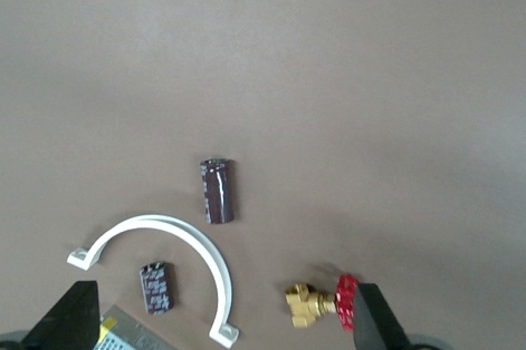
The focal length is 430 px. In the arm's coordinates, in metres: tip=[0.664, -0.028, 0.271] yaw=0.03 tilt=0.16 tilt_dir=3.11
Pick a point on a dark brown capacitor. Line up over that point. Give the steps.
Dark brown capacitor: at (213, 168)
Going straight down, the gripper lands at: (288, 182)
Gap right in the image: about -0.072 m
Gap up in the image: about 0.017 m
Image right, in the arm's axes = (cos(yaw), sin(yaw)) = (cos(0.03), sin(0.03)) = (1.000, 0.030)
Image up, in the arm's axes = (-sin(yaw), cos(yaw)) = (-0.030, 1.000)
Move = gap right * image right + gap up * image up = -0.072 * (1.000, 0.030) + 0.017 * (-0.030, 1.000) = (-0.073, 0.015) m
New position = tip + move = (0.664, -0.028) + (-0.073, 0.015) = (0.591, -0.013) m
Length of the move = sqrt((-0.073)^2 + 0.015^2) = 0.075 m
Lined up before the move (within 0.02 m)? 0.075 >= 0.02, so no
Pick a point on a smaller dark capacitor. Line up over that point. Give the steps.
Smaller dark capacitor: at (154, 278)
Going straight down, the gripper lands at: (288, 182)
Gap right in the image: about -0.138 m
Gap up in the image: about -0.097 m
Image right, in the arm's axes = (cos(yaw), sin(yaw)) = (cos(0.03), sin(0.03)) = (1.000, 0.030)
Image up, in the arm's axes = (-sin(yaw), cos(yaw)) = (-0.030, 1.000)
Move = gap right * image right + gap up * image up = -0.138 * (1.000, 0.030) + (-0.097) * (-0.030, 1.000) = (-0.135, -0.101) m
New position = tip + move = (0.664, -0.028) + (-0.135, -0.101) = (0.529, -0.129) m
Length of the move = sqrt((-0.135)^2 + (-0.101)^2) = 0.169 m
Lined up before the move (within 0.02 m)? 0.169 >= 0.02, so no
